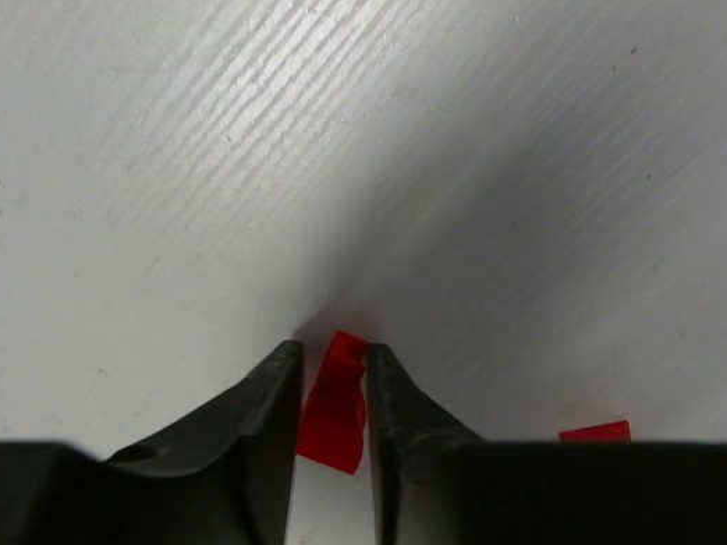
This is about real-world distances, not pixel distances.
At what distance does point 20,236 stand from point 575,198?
0.146 m

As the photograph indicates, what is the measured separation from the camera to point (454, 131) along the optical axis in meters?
0.130

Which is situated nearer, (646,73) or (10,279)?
(646,73)

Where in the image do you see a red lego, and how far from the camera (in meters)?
[333,421], 0.146 meters

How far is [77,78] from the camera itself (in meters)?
0.133

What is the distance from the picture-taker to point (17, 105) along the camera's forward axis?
0.445 feet

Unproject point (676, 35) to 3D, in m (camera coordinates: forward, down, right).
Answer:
(0.121, -0.051, 0.068)

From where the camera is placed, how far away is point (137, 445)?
0.078 meters

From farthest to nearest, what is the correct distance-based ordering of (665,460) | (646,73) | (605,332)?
1. (605,332)
2. (646,73)
3. (665,460)

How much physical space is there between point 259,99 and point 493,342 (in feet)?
0.282

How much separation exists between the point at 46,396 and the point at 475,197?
0.139 m

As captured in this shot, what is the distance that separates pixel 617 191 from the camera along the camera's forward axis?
13.2cm

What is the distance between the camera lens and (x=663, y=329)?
14.2 cm

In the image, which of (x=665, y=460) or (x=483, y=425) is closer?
(x=665, y=460)

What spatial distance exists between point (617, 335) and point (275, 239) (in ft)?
0.306

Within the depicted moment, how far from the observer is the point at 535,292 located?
14.2 cm

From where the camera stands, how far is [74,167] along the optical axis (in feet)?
0.458

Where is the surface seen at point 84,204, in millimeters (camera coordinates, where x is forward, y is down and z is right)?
(142, -18, -73)
